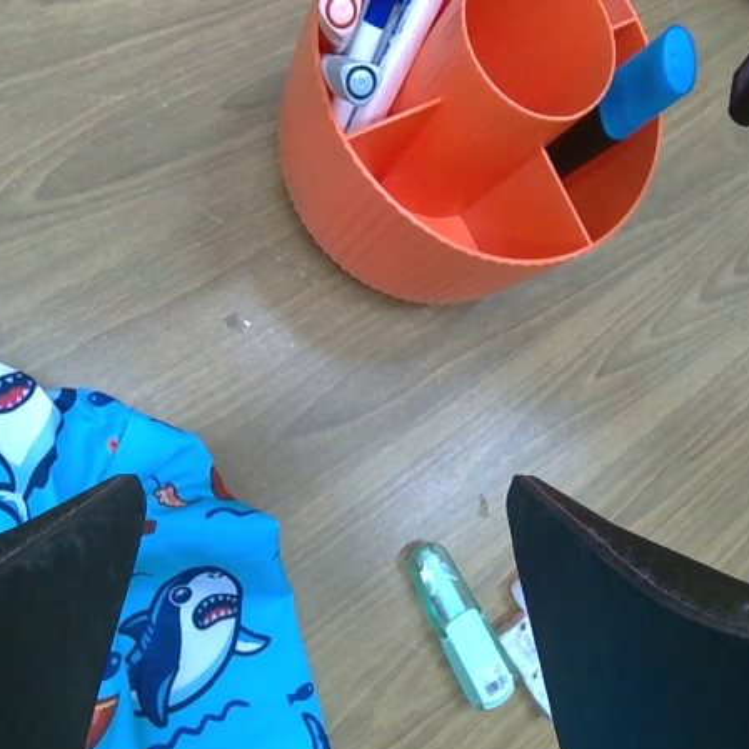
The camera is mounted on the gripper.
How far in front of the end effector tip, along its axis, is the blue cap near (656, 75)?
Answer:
5.9 inches
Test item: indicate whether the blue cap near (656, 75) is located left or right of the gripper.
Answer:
right
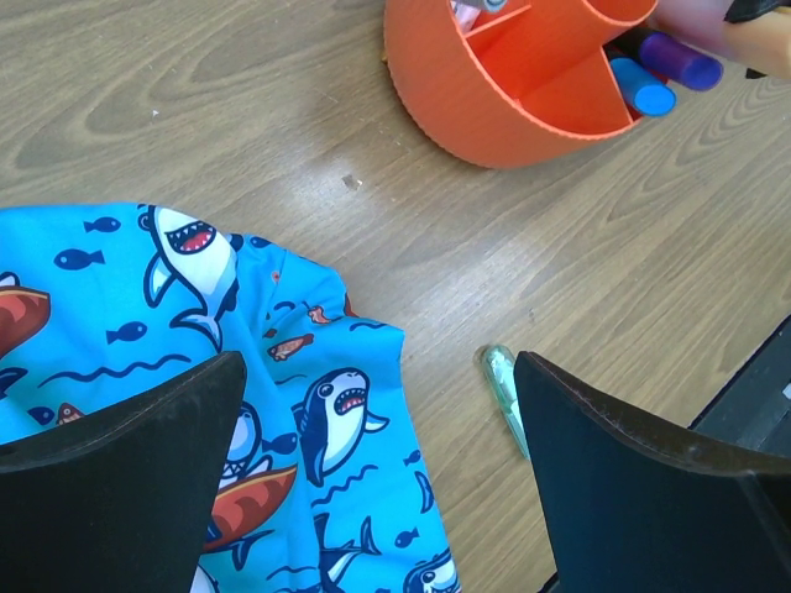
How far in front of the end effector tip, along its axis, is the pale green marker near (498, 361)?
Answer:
3.6 inches
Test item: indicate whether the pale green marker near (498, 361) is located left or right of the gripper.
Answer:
right
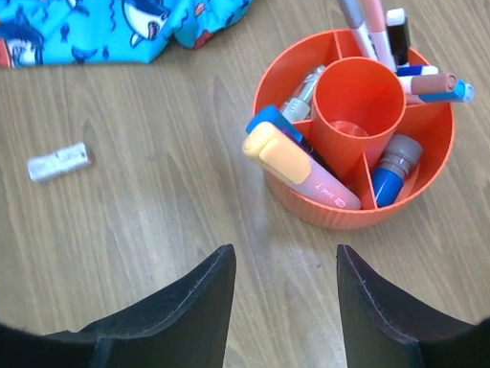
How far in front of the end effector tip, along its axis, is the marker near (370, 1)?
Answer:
7.7 inches
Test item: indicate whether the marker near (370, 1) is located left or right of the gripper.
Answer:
right
